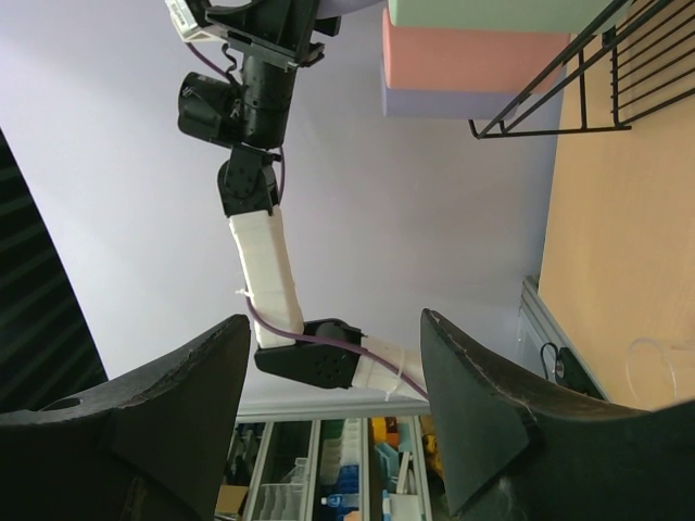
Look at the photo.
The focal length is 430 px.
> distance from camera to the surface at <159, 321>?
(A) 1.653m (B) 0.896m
B
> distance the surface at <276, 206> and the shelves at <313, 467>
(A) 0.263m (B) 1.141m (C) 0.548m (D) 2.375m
D
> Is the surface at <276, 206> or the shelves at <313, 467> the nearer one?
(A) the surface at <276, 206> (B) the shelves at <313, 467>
A
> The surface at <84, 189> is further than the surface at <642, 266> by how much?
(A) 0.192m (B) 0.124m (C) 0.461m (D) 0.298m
D
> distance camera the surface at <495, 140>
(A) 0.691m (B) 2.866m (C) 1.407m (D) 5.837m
A
